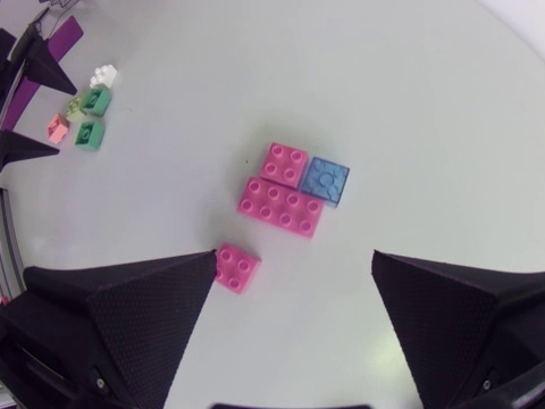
Estimate how far from the lens the small blue brick is. (in cm) Digits only.
20.3
would the small blue brick be more than 2.1 cm across
Yes or no?
Yes.
